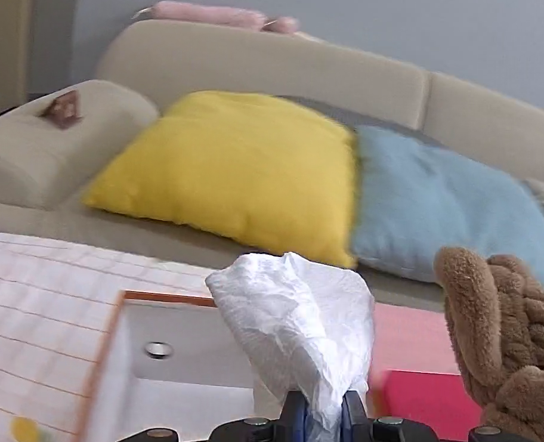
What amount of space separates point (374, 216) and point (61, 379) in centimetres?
47.5

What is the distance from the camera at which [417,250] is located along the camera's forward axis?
0.617 metres

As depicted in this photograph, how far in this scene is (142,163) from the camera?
683mm

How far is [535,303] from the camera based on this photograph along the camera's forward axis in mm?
175

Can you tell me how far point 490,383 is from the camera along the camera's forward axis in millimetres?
164

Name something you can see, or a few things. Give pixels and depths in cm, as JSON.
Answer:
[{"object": "white plastic bag", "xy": [299, 315], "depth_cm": 14.3}]

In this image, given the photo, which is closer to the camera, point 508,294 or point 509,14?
point 508,294

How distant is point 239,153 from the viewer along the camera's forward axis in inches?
27.47

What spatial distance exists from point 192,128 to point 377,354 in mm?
481

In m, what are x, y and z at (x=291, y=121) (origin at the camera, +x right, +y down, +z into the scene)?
(0.034, -0.187, 0.824)

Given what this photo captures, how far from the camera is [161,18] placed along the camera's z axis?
1302 millimetres

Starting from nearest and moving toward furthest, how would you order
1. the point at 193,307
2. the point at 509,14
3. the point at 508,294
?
the point at 508,294 → the point at 193,307 → the point at 509,14

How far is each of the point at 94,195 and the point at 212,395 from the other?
0.410 m

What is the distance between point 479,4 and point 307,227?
1101 millimetres

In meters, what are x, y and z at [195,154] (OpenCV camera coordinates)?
(-0.121, -0.106, 0.689)

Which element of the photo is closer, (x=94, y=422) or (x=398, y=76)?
(x=94, y=422)

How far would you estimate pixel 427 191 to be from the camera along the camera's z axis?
703mm

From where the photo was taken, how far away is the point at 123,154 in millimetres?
713
